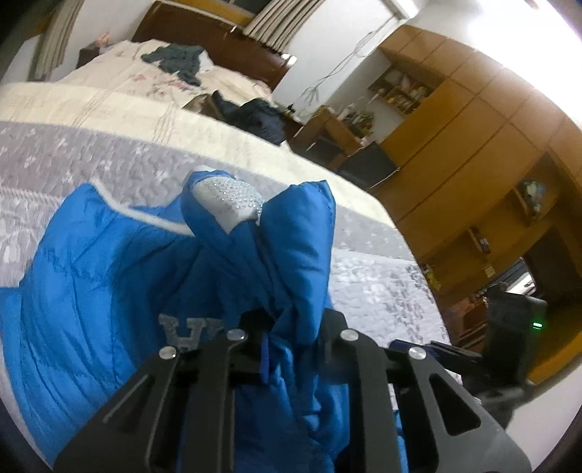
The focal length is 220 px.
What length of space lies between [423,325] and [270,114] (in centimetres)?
79.3

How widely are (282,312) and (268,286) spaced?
0.045 feet

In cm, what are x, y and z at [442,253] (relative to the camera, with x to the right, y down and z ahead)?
(128.5, 11.5, 159.1)

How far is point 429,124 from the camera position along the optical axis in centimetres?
155.0

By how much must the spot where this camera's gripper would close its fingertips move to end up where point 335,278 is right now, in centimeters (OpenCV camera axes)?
(7.9, 3.4, 26.2)

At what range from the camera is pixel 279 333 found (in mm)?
88

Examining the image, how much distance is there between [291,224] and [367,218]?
0.625 metres

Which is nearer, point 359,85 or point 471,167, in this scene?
point 471,167

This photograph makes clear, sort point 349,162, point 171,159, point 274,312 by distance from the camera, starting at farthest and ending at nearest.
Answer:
point 349,162 → point 171,159 → point 274,312

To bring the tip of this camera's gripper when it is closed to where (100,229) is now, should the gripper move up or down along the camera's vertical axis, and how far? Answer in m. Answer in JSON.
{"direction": "up", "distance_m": 0.046}

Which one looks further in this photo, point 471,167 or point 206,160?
point 471,167

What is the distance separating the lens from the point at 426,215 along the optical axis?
1.571 metres

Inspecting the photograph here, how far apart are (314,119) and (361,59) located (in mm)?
1199

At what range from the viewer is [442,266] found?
5.235 feet

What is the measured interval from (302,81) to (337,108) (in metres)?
0.735

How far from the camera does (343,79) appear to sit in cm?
249.9

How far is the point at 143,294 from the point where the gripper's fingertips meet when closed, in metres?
0.136

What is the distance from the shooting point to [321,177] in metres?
0.646

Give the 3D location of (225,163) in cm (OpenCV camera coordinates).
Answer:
(-12.4, -14.2, 38.5)

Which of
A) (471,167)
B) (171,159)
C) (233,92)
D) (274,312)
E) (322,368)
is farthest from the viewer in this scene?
(233,92)

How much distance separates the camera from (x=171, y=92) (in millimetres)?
1066

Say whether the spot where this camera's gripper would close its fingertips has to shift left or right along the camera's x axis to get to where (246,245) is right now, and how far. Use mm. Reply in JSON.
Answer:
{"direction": "left", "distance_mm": 22}

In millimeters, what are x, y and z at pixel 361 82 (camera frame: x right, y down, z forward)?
(1019, -2328, 2590)

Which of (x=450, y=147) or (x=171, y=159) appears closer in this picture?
(x=171, y=159)

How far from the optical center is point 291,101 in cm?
259.5

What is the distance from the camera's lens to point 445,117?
1.414 meters

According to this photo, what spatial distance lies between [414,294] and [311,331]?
634 mm
